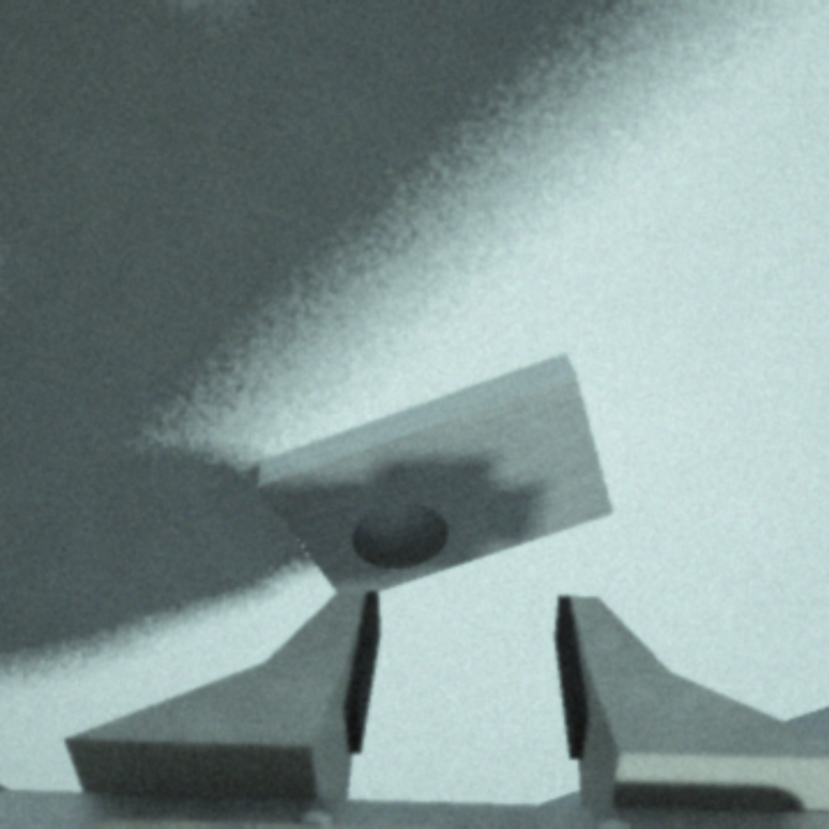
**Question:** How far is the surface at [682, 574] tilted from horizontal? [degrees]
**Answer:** 0

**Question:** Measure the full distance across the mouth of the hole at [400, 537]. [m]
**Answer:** 0.024

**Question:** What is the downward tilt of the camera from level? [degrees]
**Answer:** 51

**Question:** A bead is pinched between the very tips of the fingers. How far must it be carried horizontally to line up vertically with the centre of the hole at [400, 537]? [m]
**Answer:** 0.029

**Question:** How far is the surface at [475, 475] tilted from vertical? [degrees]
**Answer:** 90

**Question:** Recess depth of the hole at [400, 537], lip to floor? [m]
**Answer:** 0.005

